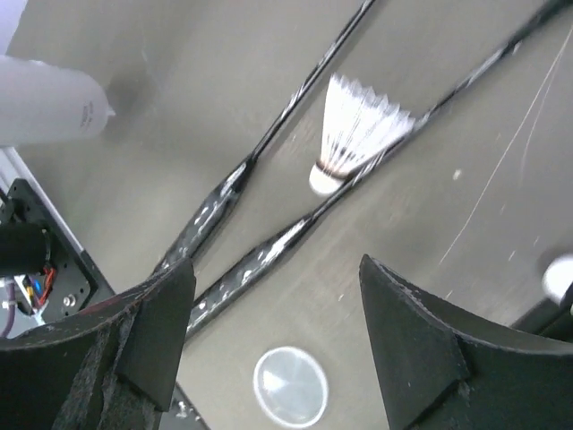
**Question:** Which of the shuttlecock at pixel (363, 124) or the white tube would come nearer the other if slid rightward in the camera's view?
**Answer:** the white tube

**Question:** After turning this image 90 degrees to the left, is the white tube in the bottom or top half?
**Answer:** bottom

